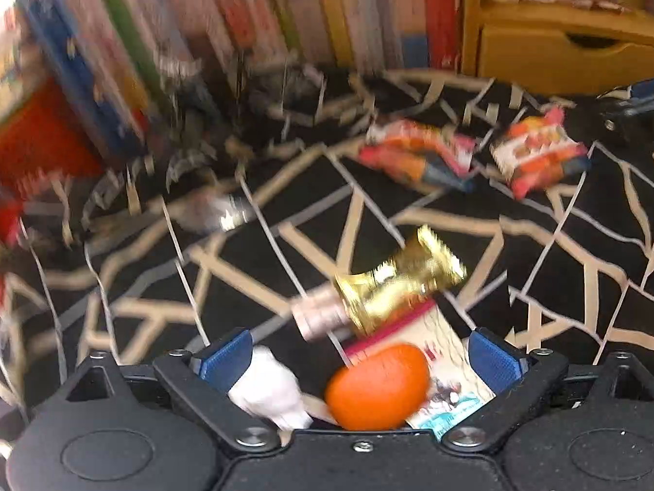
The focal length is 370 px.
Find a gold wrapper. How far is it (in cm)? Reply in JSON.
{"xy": [380, 296], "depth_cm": 20.0}
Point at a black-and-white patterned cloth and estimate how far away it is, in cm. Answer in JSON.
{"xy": [636, 254], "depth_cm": 21.0}
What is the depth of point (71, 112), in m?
0.238
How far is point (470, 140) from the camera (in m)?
0.273
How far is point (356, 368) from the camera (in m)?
0.181
